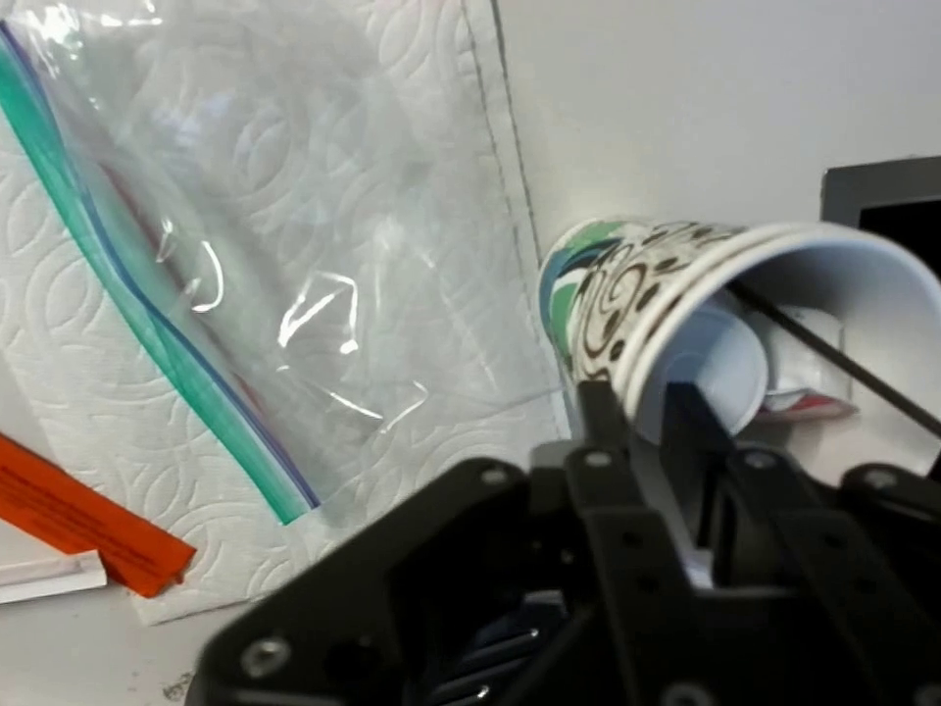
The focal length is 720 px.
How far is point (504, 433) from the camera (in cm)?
28.6
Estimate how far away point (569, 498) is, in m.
0.118
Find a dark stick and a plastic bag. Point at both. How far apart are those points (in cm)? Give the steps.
Dark stick: pixel (743, 292), depth ≈ 19.6 cm
Plastic bag: pixel (269, 199), depth ≈ 24.0 cm
Offset across the image ≈ 14.8 cm
Depth offset = 24.0 - 19.6 = 4.4 cm
Straight-line distance = sqrt(offset across the image^2 + depth offset^2) = sqrt(14.8^2 + 4.4^2) = 15.4 cm
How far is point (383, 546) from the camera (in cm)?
10.2
